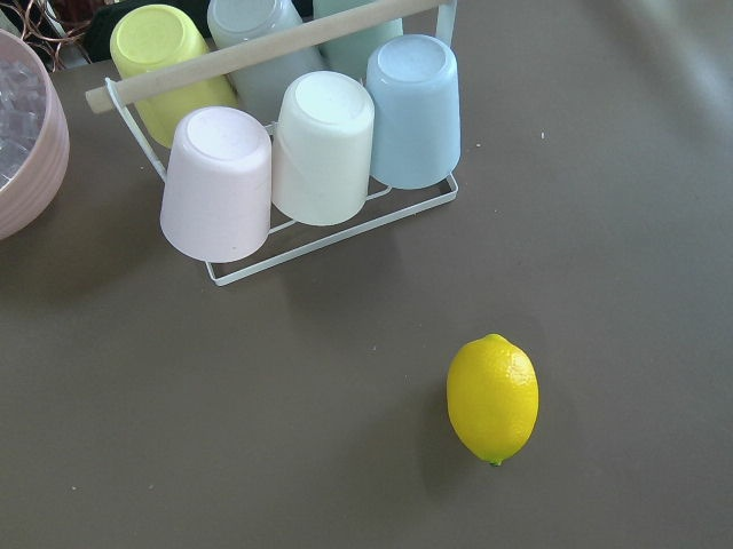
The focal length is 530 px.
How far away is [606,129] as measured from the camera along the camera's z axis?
1.676ft

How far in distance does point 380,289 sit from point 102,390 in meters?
0.240

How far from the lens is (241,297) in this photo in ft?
1.489

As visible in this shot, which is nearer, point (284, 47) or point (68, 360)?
point (284, 47)

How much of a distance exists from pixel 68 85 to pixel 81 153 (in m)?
0.085

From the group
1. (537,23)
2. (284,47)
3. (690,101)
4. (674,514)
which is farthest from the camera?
(537,23)

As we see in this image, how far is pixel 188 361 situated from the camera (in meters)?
0.435

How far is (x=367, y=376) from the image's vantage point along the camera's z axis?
431 millimetres

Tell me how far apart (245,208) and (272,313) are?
0.132 m

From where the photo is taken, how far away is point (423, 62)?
338mm

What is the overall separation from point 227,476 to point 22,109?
34.8 centimetres

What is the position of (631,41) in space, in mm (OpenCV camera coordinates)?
(273, -244, 547)

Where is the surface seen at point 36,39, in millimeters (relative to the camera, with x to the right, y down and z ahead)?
(-355, -256, 567)

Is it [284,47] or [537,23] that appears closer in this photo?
[284,47]

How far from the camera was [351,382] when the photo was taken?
1.409 ft

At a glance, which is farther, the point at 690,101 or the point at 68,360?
the point at 690,101

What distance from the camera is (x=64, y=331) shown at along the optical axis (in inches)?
17.47

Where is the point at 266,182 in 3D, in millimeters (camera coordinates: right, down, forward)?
(-65, -62, 344)

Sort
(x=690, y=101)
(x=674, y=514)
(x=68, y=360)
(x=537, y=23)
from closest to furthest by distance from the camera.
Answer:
(x=674, y=514), (x=68, y=360), (x=690, y=101), (x=537, y=23)

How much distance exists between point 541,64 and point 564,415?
34.6cm

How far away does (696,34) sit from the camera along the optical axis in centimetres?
55.0

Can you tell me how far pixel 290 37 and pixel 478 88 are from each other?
25.5 cm

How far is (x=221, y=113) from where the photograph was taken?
32.8cm
